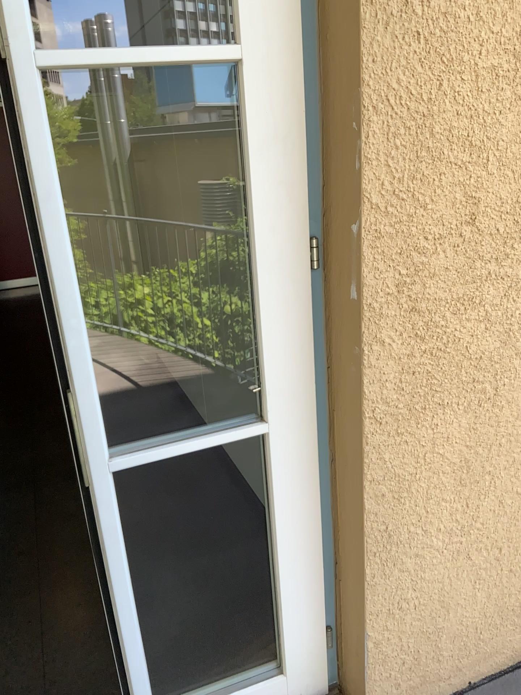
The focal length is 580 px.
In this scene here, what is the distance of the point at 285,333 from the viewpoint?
4.25ft

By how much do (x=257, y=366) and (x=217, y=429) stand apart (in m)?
0.17

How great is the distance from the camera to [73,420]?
3.96ft

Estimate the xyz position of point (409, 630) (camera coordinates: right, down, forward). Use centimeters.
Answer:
(40, 77, 154)

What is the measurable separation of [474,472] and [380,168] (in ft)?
2.64

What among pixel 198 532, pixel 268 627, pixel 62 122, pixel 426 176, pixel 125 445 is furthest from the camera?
pixel 198 532

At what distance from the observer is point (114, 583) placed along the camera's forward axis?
1.34 meters

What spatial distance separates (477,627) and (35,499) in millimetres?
2044

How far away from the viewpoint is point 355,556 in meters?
1.44

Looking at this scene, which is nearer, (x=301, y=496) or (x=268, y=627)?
(x=301, y=496)

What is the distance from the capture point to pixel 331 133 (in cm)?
116

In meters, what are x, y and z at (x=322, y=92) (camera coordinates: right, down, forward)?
(0.13, -0.49, 1.15)

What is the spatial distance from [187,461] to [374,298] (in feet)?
6.60

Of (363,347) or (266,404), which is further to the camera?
(266,404)

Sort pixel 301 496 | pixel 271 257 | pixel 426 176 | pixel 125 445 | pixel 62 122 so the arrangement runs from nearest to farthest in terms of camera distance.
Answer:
pixel 62 122
pixel 426 176
pixel 271 257
pixel 125 445
pixel 301 496

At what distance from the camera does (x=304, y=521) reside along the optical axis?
1.48 meters

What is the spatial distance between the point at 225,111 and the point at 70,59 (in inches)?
43.9

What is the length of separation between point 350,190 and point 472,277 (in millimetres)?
349

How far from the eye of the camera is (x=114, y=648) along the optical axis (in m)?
1.49

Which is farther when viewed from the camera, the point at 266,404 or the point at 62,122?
the point at 266,404

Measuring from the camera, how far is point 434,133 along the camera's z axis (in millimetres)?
1118

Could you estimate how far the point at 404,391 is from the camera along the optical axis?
130cm

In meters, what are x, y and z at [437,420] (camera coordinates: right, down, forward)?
(0.42, 0.19, 1.36)
